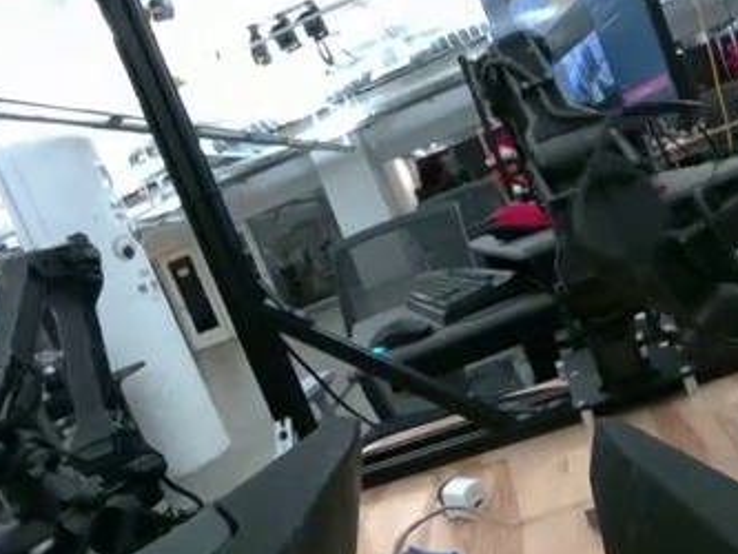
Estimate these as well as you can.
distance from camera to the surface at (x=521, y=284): 132 cm
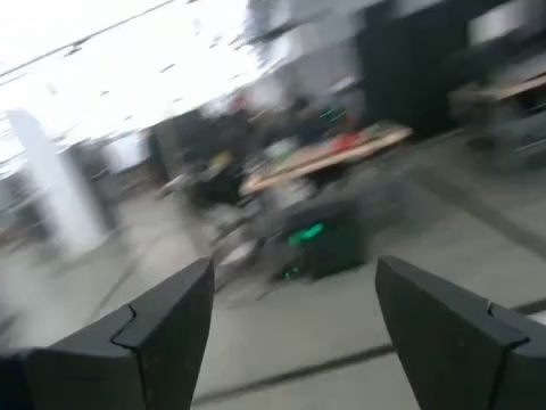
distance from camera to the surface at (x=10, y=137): 353 cm
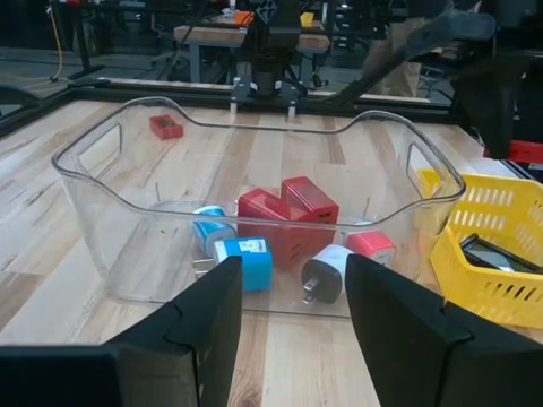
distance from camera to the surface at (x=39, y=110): 61 cm
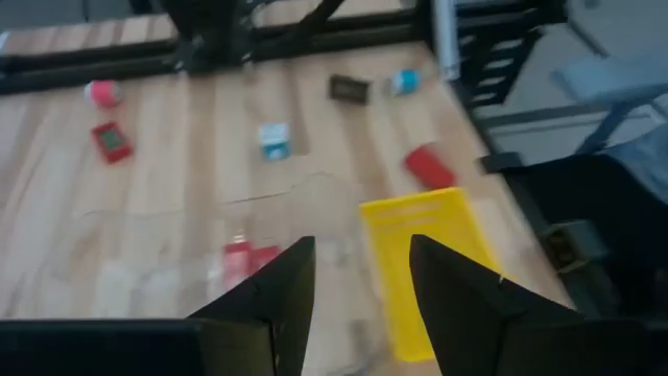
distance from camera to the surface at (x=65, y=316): 35 cm
